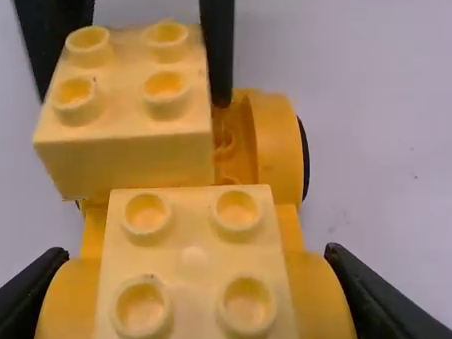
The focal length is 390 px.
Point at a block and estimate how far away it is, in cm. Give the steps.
Location: (193, 277)
Edges: (100, 273), (285, 271)
Span in pixels = √((285 - 100)² + (273 - 271)²) = 185 px
Real span ≈ 3.0 cm
Distance = focal length · real span / span in pixels = 390 · 3.0 / 185 = 6.3 cm
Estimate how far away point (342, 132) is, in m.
0.137
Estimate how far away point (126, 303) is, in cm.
6.0
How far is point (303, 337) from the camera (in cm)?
6.2
